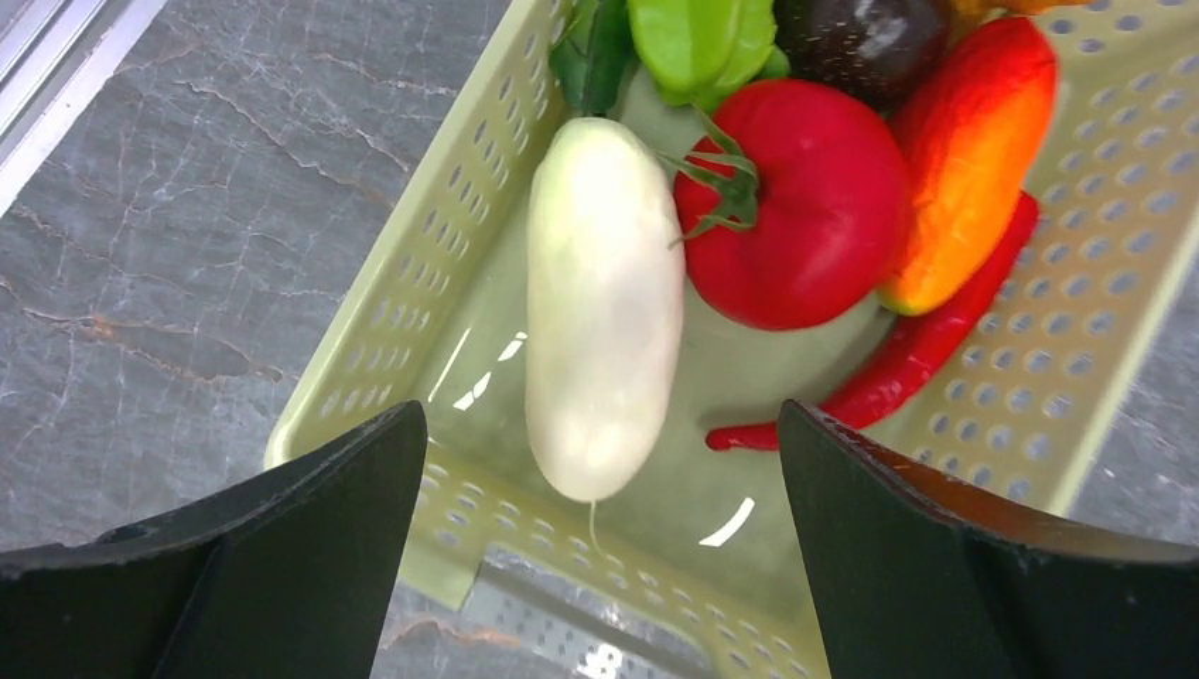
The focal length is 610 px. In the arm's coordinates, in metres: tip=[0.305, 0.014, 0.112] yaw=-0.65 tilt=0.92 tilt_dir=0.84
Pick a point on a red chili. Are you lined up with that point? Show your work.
Red chili: pixel (926, 338)
Where the gripper would land if lowered straight down: (589, 406)
Offset right in the image ≈ 0.131 m
Offset up in the image ≈ 0.022 m
Image right, in the arm's axes = (cos(yaw), sin(yaw)) = (cos(-0.65), sin(-0.65)) = (0.796, -0.605)
Image up, in the arm's axes = (-sin(yaw), cos(yaw)) = (0.605, 0.796)
Move = offset right * image right + offset up * image up = 0.131 * (0.796, -0.605) + 0.022 * (0.605, 0.796) = (0.118, -0.062) m
Goal = tip + move = (0.305, 0.014) + (0.118, -0.062) = (0.423, -0.048) m
Length of the move = sqrt(0.118^2 + (-0.062)^2) = 0.133 m
Lined up (within 0.02 m)? 0.133 >= 0.02, so no
